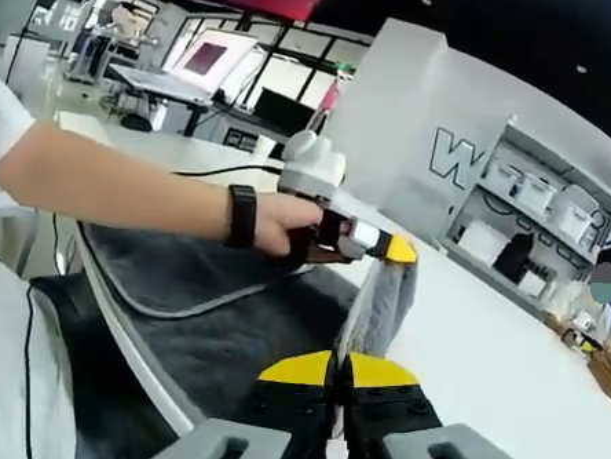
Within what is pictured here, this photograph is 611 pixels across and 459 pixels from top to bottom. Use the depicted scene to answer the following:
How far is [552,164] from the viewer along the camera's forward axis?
182.0 centimetres

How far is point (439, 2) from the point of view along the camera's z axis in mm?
1967

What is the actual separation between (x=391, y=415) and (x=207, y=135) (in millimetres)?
2712

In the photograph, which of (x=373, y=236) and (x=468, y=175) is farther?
(x=468, y=175)

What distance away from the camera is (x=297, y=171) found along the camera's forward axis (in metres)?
0.305

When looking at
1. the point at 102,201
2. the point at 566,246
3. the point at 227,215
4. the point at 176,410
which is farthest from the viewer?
the point at 566,246

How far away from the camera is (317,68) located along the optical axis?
3844 millimetres

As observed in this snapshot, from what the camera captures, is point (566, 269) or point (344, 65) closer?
point (566, 269)

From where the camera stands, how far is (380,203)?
9.411ft

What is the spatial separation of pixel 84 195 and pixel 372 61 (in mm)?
3256

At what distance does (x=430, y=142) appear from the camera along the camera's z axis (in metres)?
2.690

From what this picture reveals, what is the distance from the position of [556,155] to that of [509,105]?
0.913 meters

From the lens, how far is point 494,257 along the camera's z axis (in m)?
2.091

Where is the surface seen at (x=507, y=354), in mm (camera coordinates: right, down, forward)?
(411, 269, 456)

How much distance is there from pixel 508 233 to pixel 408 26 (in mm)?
2475

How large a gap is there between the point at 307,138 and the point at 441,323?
15.84 inches

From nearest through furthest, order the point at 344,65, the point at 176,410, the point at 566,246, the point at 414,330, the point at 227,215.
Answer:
the point at 176,410, the point at 227,215, the point at 414,330, the point at 566,246, the point at 344,65

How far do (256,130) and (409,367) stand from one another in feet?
8.600

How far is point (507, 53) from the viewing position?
197.7cm

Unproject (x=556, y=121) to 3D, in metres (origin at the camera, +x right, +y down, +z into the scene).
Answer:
(2.478, -1.067, 1.933)

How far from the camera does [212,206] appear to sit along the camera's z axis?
257mm

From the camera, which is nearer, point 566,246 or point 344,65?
point 566,246

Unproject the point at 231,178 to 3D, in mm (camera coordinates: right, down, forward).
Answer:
(-175, -118, 664)
